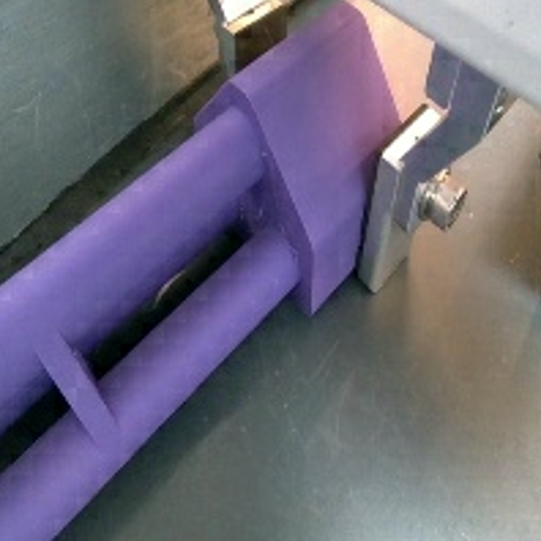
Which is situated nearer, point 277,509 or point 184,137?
point 277,509

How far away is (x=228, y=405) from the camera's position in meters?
0.117

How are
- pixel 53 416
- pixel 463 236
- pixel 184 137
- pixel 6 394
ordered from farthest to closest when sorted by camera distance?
pixel 184 137
pixel 463 236
pixel 53 416
pixel 6 394

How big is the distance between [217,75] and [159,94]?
30 mm

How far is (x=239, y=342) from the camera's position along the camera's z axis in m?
0.120

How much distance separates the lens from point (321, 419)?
0.376 feet

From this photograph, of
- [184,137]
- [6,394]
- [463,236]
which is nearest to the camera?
[6,394]

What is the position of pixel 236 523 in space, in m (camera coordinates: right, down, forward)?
(-0.008, 0.046, 0.102)

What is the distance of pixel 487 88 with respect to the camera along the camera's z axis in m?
0.093

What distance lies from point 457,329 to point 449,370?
0.012 m

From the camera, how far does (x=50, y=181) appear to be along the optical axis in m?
0.139

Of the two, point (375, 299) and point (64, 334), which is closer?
point (64, 334)

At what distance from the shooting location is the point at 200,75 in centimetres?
17.1

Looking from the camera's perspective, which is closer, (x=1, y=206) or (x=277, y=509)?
(x=277, y=509)

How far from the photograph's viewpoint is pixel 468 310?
0.428ft

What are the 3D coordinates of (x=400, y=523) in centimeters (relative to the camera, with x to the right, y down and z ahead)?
(3.2, 4.6, 10.2)

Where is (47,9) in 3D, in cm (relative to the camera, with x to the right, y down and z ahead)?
(-7.3, -6.4, 14.3)

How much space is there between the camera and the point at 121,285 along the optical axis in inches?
3.90

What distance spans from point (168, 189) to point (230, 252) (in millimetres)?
40

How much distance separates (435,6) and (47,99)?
0.402 feet

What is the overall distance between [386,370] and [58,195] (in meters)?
0.111

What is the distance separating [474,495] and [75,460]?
0.096 meters

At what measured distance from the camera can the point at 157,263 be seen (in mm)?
104
